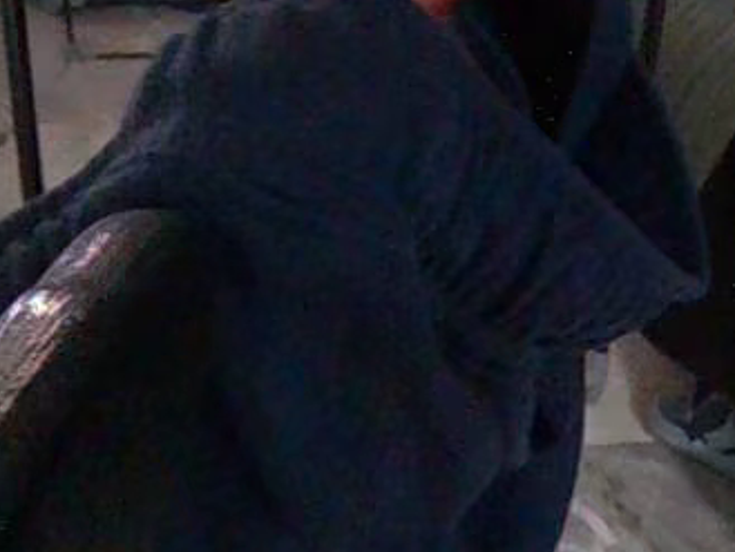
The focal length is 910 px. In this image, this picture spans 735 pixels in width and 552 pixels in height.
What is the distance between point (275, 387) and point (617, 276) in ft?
0.222

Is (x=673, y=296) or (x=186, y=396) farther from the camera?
(x=673, y=296)

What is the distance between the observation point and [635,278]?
0.508 ft

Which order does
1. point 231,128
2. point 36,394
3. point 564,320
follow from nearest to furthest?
point 36,394, point 231,128, point 564,320

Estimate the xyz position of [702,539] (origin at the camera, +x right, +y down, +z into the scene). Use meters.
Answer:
(0.336, 0.265, 0.902)

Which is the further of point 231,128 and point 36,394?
point 231,128

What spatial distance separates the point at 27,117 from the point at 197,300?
662 millimetres

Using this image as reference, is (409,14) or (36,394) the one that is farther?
(409,14)

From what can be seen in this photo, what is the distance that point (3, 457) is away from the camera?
0.212ft

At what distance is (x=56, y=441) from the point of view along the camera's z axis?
0.223ft

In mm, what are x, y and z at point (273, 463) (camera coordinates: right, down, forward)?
(-12, 23, 118)

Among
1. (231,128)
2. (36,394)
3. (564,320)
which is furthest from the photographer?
(564,320)

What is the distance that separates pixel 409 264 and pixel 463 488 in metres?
0.039

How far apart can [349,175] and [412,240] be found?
0.015 meters

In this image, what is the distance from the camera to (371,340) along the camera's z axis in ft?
0.395

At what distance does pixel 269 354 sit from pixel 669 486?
908 millimetres

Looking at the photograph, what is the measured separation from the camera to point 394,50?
11.7 centimetres

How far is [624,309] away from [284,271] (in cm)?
7.5

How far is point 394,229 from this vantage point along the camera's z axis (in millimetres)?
119

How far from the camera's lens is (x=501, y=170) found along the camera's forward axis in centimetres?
13.3

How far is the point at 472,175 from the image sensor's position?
0.131m

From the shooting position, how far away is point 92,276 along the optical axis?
8.2cm

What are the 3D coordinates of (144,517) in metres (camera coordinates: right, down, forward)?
(-0.020, 0.021, 0.085)
